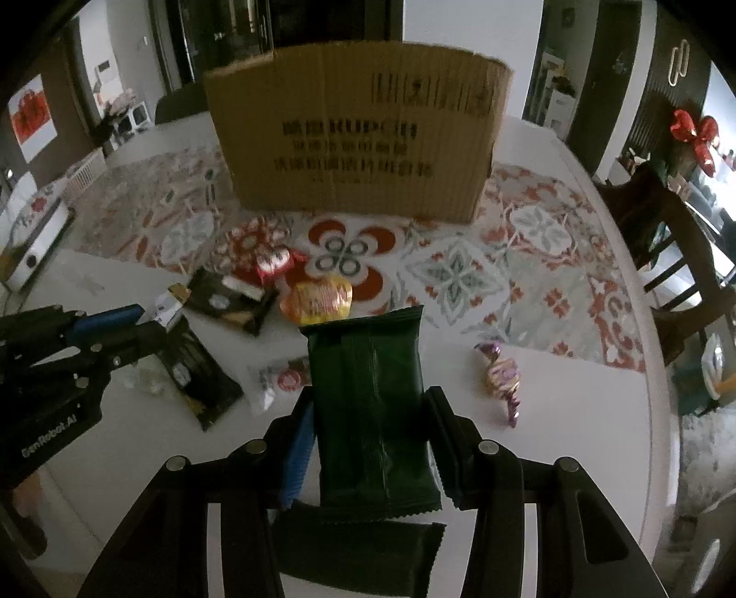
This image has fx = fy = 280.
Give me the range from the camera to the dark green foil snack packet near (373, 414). 101 millimetres.
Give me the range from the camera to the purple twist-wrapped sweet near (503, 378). 150 millimetres.
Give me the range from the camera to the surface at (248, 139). 184 millimetres.
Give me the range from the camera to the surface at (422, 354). 176 millimetres.
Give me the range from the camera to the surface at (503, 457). 68 millimetres.
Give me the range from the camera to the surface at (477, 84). 128 millimetres.
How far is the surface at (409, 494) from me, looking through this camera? 91 millimetres.
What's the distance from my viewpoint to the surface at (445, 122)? 158 millimetres.
